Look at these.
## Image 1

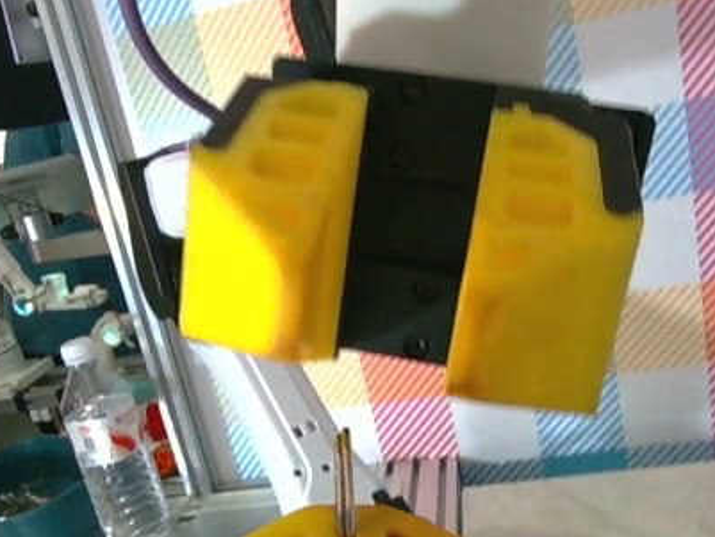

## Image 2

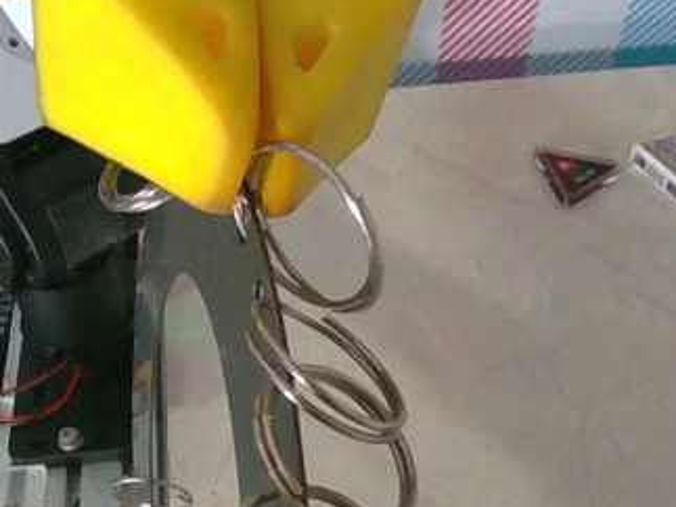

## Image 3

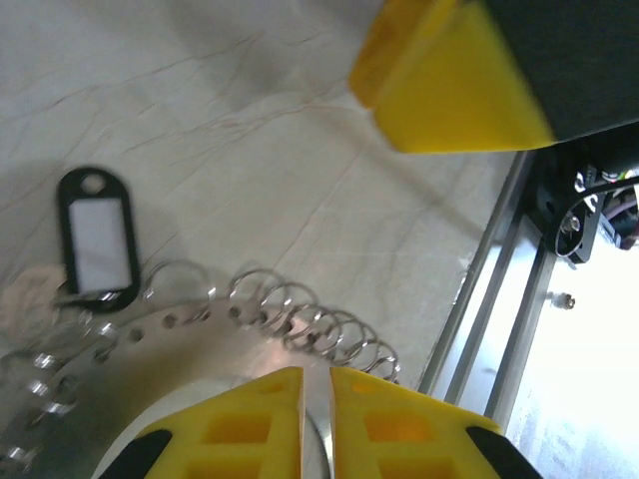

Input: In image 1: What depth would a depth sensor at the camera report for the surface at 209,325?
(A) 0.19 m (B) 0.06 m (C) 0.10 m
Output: C
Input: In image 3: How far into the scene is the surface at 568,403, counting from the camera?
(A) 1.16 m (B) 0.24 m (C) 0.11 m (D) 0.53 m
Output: B
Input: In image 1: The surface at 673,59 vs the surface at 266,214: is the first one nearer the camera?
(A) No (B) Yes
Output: A
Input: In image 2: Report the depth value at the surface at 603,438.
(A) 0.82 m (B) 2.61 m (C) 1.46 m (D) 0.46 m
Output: D
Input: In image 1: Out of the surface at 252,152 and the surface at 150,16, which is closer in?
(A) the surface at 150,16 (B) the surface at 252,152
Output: B
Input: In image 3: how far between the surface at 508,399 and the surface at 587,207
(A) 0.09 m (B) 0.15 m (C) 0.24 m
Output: B
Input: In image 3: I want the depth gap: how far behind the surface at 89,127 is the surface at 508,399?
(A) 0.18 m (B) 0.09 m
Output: B
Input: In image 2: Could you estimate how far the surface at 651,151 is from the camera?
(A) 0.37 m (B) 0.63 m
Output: B
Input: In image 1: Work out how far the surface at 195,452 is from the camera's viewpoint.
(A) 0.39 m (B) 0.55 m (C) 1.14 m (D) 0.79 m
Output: D
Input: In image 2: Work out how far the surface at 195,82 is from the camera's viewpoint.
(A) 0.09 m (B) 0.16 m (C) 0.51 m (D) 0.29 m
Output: A
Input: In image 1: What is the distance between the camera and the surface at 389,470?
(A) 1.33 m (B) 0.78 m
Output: B
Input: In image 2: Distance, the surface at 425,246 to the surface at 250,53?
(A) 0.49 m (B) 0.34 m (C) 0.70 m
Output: A
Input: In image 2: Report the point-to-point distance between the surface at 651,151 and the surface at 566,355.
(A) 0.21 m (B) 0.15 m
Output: A
